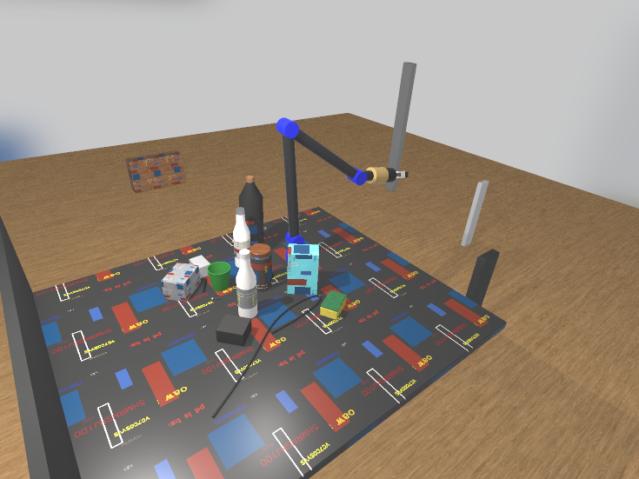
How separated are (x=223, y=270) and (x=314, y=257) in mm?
332

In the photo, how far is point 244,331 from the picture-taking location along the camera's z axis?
111.6 cm

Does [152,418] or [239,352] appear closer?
[152,418]

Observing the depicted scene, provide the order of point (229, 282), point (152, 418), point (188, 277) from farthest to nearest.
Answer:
point (229, 282)
point (188, 277)
point (152, 418)

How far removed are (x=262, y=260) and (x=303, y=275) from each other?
0.14m

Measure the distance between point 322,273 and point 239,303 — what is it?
14.47 inches

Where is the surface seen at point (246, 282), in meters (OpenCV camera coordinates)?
(-0.216, 0.129, 1.155)

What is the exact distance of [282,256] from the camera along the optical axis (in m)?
1.54

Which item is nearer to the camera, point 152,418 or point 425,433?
point 152,418

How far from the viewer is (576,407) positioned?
1.98 meters

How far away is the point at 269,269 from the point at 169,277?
322mm

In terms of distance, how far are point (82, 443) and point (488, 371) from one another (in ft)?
6.44

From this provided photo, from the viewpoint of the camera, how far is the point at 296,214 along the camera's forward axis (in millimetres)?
1399

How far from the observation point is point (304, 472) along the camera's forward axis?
83.1 centimetres

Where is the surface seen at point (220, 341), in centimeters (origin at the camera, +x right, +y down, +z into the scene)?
(-28.8, 29.5, 113.3)

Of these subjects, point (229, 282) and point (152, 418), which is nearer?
point (152, 418)

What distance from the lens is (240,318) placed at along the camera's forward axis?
3.803ft

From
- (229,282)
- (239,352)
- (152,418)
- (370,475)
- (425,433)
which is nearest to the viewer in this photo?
(152,418)

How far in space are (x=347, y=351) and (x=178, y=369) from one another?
1.528ft

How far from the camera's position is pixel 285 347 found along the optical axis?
113.3cm

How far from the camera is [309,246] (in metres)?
1.31

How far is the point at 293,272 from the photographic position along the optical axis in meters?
1.29

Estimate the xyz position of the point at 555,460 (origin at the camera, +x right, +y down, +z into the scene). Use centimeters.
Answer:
(105.2, 98.4, 173.4)
